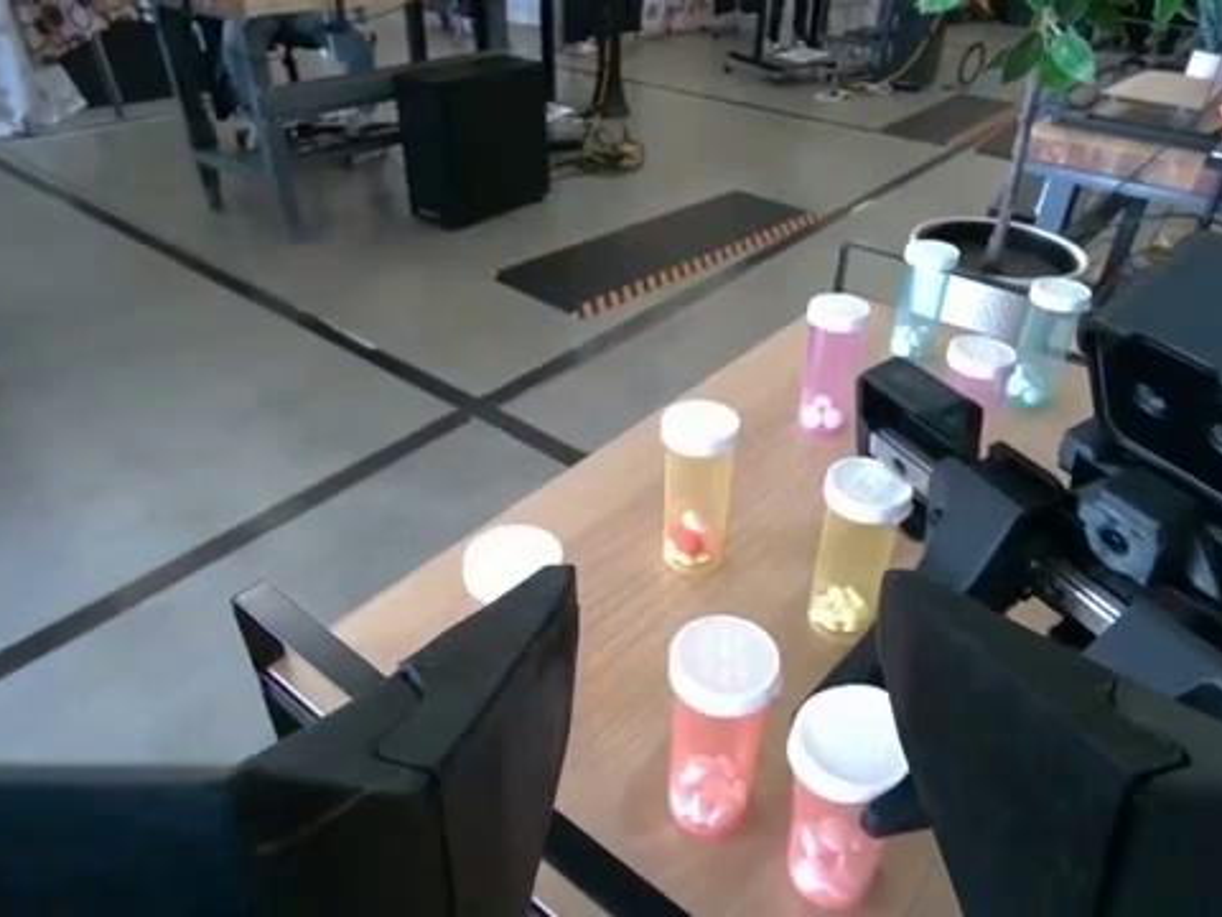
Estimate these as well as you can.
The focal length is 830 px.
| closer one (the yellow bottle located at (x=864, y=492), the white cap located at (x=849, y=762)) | the white cap |
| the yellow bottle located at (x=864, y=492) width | 2 centimeters |
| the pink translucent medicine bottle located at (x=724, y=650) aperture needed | 2 centimeters |
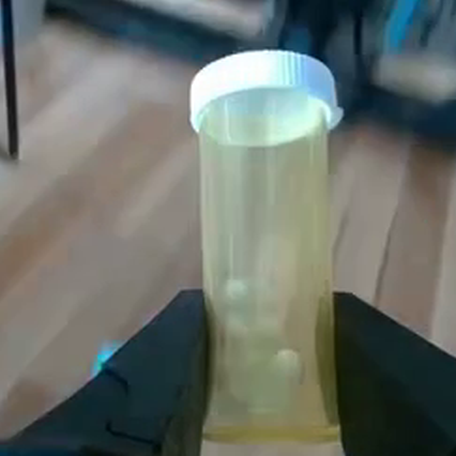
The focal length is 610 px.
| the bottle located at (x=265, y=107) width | 2 centimeters |
